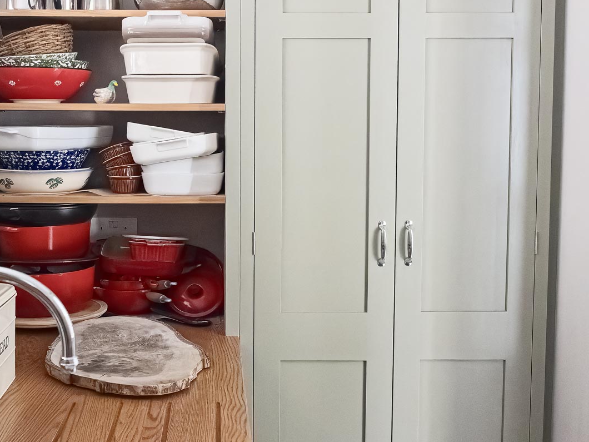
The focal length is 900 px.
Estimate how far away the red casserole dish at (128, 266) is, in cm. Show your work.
Edges: (99, 254), (183, 263)
True span ≈ 25.5 cm
Span in pixels = √((183 - 99)² + (263 - 254)²) = 84 px
Depth = focal length × true span / span in pixels = 900 × 25.5 / 84 = 273.2 cm
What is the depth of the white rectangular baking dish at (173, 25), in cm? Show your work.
Edges: (121, 25), (213, 27)
True span ≈ 25.7 cm
Span in pixels = √((213 - 121)² + (27 - 25)²) = 92 px
Depth = focal length × true span / span in pixels = 900 × 25.7 / 92 = 251.4 cm
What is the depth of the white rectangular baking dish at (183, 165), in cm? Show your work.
Edges: (142, 168), (224, 162)
True span ≈ 23.8 cm
Span in pixels = √((224 - 142)² + (168 - 162)²) = 82 px
Depth = focal length × true span / span in pixels = 900 × 23.8 / 82 = 261.2 cm
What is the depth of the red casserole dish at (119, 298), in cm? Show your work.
Edges: (95, 296), (146, 296)
True span ≈ 15.3 cm
Span in pixels = 146 - 95 = 51 px
Depth = focal length × true span / span in pixels = 900 × 15.3 / 51 = 270.0 cm
